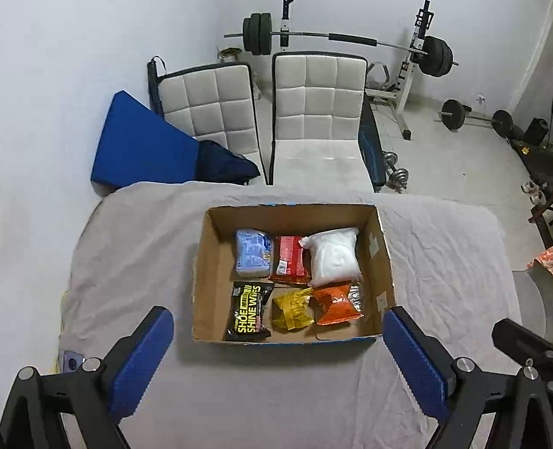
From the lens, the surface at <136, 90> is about 74.2 centimeters away.
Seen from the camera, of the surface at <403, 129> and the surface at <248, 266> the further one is the surface at <403, 129>.
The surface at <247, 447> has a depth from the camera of 35.0 centimeters.
